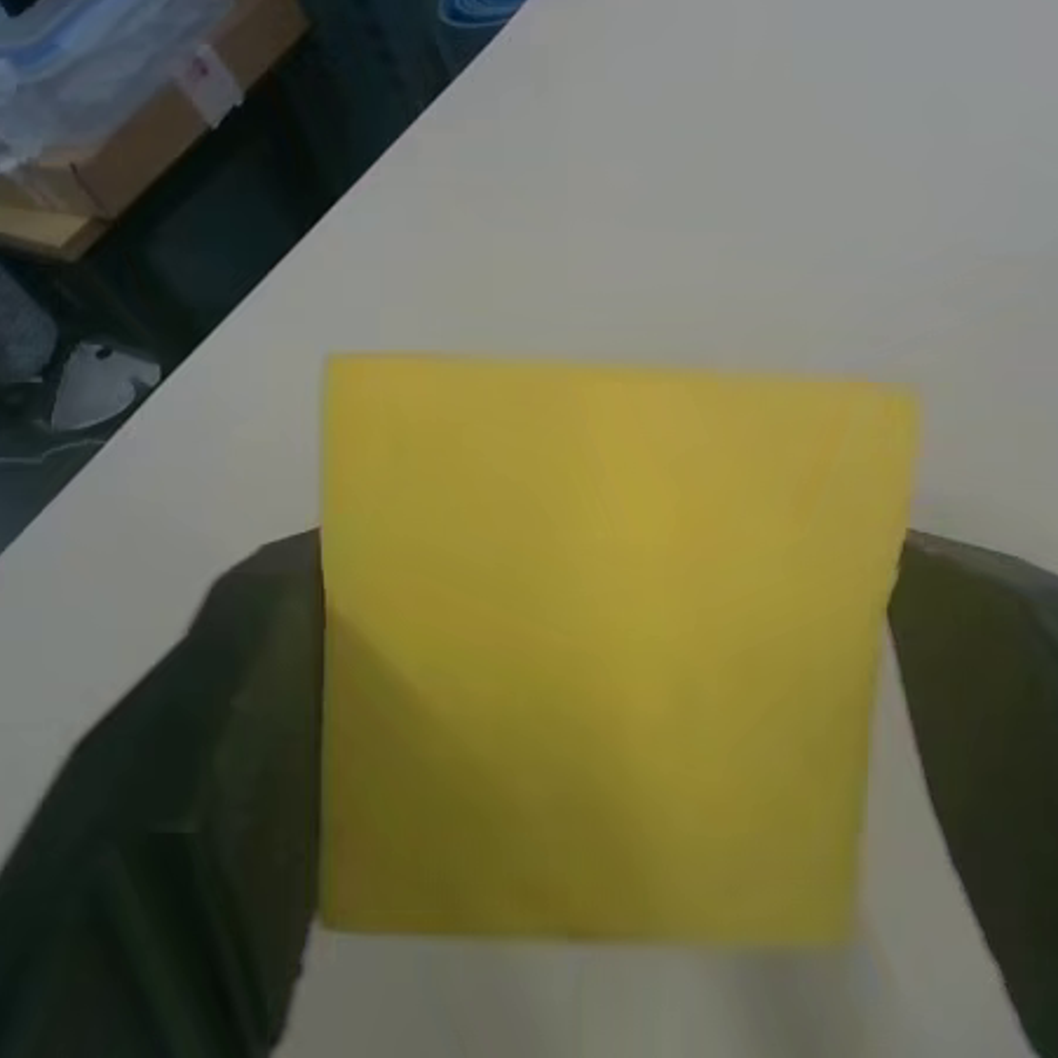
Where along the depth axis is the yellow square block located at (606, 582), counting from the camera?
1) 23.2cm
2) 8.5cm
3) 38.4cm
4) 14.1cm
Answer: 2) 8.5cm
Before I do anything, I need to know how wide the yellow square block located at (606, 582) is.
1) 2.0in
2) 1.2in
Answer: 1) 2.0in
